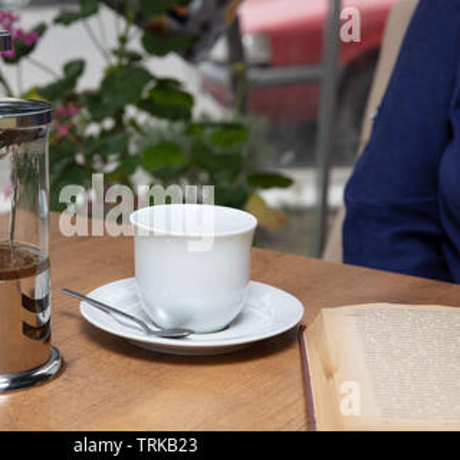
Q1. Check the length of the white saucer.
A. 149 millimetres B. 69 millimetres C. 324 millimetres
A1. A

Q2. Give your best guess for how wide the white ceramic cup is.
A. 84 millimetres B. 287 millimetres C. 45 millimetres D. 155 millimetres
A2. A

